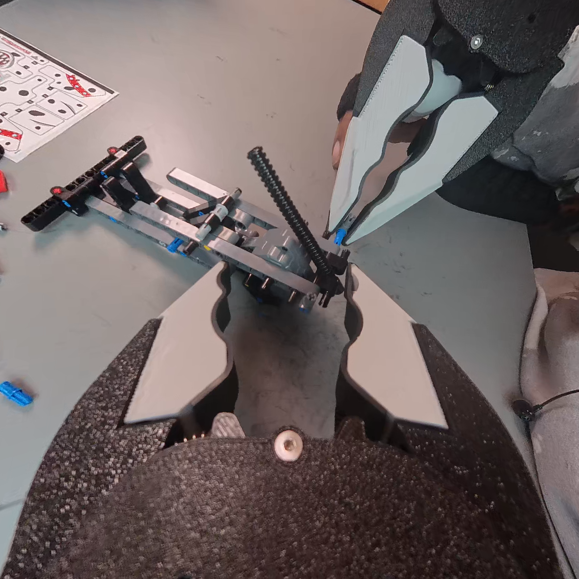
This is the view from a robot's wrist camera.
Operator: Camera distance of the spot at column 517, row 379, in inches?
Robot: Approximately 8.0 in.
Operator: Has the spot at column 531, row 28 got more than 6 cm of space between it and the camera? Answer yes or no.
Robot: Yes.
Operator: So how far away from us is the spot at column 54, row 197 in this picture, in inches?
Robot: Approximately 6.2 in.
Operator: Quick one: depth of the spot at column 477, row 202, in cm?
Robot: Approximately 26.4 cm.
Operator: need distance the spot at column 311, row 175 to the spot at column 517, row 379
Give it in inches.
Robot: Approximately 10.0 in.
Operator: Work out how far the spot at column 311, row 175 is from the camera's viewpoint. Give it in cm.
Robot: Approximately 23.8 cm.
